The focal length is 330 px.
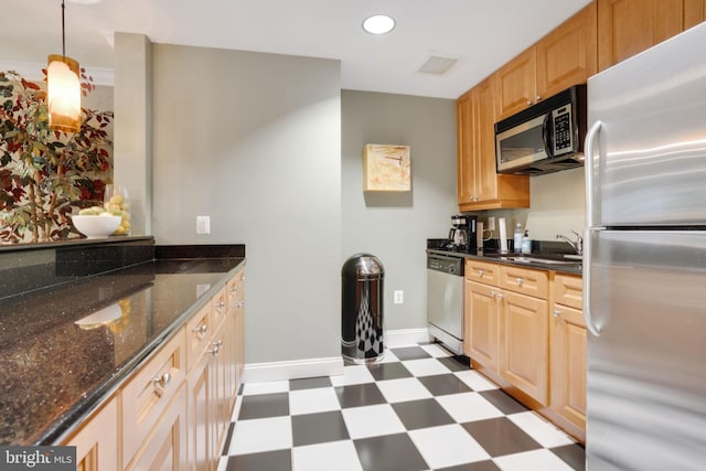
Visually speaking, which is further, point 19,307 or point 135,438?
point 19,307

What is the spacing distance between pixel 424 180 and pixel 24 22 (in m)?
3.04

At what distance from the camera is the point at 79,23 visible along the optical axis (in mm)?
2047

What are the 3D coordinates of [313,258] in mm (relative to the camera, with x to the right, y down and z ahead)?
(-290, 171, 2465)

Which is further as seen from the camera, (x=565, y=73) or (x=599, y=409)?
(x=565, y=73)

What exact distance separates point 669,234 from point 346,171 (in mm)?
2331

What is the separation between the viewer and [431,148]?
3213 millimetres

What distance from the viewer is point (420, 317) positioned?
3.18 metres

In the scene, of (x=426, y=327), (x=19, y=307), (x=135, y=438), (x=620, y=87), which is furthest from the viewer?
(x=426, y=327)

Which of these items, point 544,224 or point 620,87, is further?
point 544,224

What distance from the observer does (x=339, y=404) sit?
2.08 metres

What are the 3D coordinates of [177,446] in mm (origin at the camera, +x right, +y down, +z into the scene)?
(-454, 543, 859)

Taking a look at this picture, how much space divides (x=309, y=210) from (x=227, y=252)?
64cm

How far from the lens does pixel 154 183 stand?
2260 mm

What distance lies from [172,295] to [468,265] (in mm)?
2082

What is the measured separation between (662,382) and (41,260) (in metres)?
2.18

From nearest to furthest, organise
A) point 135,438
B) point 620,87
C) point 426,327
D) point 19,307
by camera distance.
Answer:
point 135,438 → point 19,307 → point 620,87 → point 426,327

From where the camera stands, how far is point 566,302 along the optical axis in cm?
171

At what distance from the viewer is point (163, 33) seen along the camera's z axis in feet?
7.05

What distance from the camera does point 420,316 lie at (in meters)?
3.18

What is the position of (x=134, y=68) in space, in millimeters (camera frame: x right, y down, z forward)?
(-1415, -1076, 2152)

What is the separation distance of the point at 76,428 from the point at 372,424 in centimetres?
170

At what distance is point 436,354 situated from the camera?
2.88 metres
